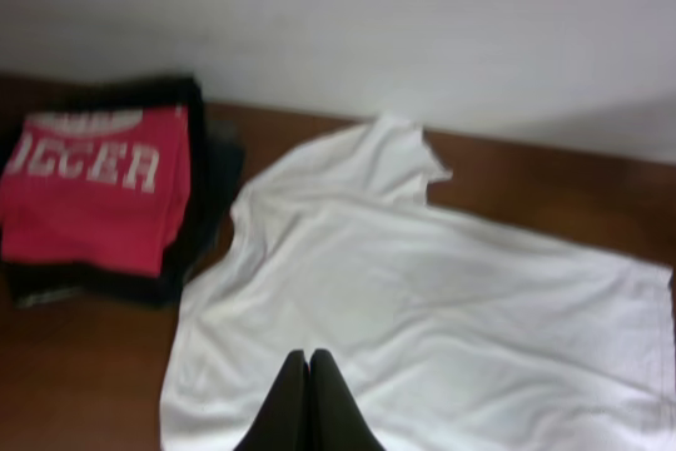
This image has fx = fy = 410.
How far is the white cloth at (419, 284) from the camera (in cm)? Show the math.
Real size ≈ 71.0 cm
Endpoints: (192, 284), (666, 284)
Apparent size = 666 - 192 = 474 px
Depth = focal length · real size / apparent size = 410 · 71.0 / 474 = 61.4 cm
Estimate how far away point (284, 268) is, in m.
0.582
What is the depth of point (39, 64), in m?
0.664
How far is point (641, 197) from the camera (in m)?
0.679
